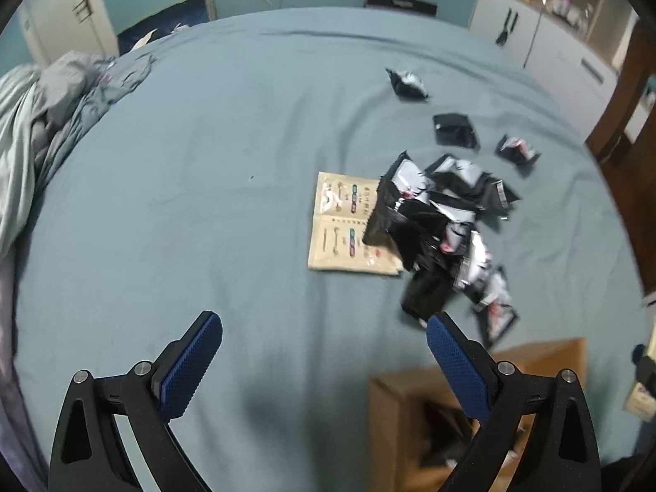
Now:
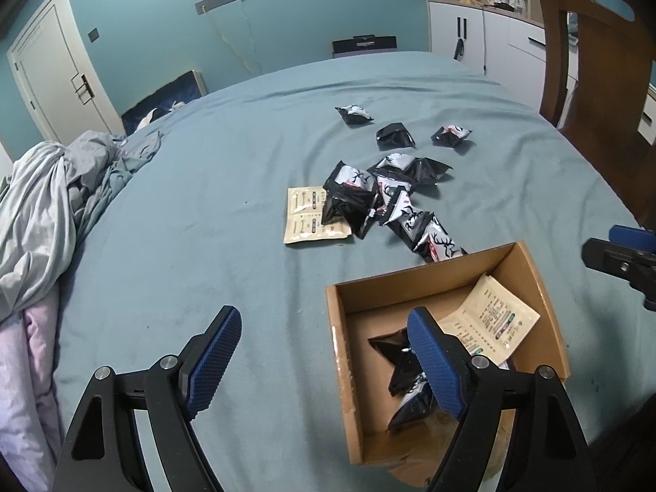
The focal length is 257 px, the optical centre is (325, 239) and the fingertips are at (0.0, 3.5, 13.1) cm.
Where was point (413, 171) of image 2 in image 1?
[483, 193]
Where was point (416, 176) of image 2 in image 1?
[483, 199]
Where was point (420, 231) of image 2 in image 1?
[486, 287]
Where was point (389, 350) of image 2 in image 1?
[429, 435]
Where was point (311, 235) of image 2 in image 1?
[348, 260]
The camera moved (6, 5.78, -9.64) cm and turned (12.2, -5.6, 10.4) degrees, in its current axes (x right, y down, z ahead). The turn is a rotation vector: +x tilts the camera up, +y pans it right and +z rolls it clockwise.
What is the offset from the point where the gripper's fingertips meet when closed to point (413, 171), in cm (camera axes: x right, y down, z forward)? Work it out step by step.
Match in image 1: (483, 193)
Lens distortion: too large to triangulate
Estimated depth ≈ 31.1 cm
Right of the camera ≈ 11.5 cm
Down from the camera ≈ -8.9 cm
Offset = (right, down, depth) − fingertips = (11.5, -8.9, 31.1) − (0.0, 3.5, 13.1) = (11.5, -12.4, 18.0) cm
Is that point where the fingertips would close? no
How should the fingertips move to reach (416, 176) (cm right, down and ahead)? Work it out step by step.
Match in image 1: (483, 199)
Lens distortion: too large to triangulate
Estimated depth ≈ 30.9 cm
Right of the camera ≈ 11.7 cm
Down from the camera ≈ -8.2 cm
Offset = (right, down, depth) − fingertips = (11.7, -8.2, 30.9) − (0.0, 3.5, 13.1) = (11.7, -11.7, 17.8) cm
Is that point where the fingertips would close? no
